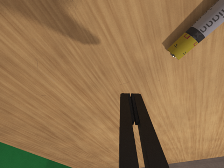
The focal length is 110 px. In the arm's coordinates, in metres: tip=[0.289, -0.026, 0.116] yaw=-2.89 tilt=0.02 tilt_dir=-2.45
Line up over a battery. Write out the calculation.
Battery: at (198, 30)
Going straight down, the gripper lands at: (123, 62)
Error right in the image: about 0.068 m
Error up in the image: about 0.044 m
Image right, in the arm's axes = (cos(yaw), sin(yaw)) = (cos(-2.89), sin(-2.89)) = (-0.969, -0.249)
Image up, in the arm's axes = (-sin(yaw), cos(yaw)) = (0.249, -0.969)
Move = error right * image right + error up * image up = 0.068 * (-0.969, -0.249) + 0.044 * (0.249, -0.969) = (-0.055, -0.060) m
New position = tip + move = (0.289, -0.026) + (-0.055, -0.060) = (0.234, -0.086) m
Distance to move = sqrt((-0.055)^2 + (-0.060)^2) = 0.081 m
Lined up before the move (within 0.02 m)? 0.081 >= 0.02, so no
